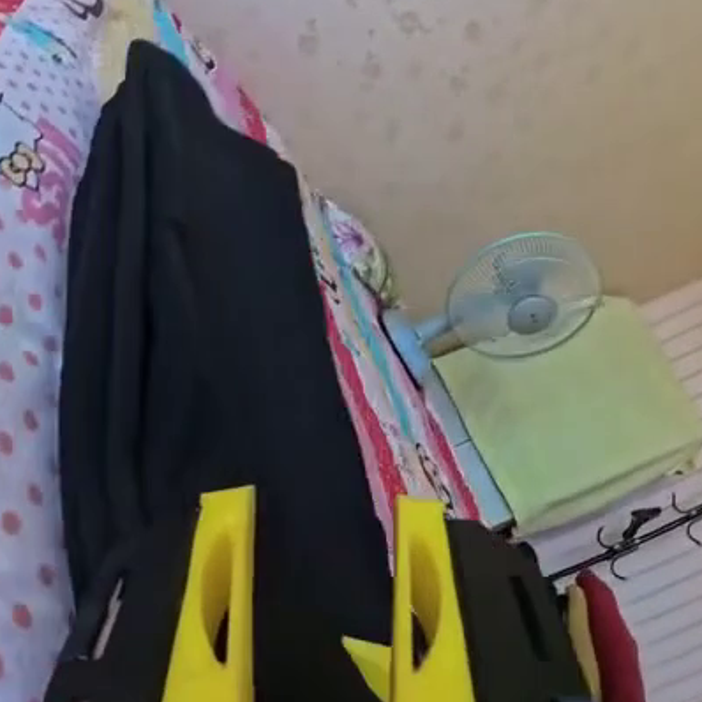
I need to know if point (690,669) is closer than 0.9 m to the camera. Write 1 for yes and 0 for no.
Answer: 0
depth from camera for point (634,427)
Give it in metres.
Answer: around 1.980 m
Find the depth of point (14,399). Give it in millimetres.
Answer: around 172 mm
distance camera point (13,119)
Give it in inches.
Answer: around 10.1 in
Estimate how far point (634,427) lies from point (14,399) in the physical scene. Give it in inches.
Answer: around 89.8 in
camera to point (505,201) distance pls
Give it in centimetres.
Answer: around 164.2 cm
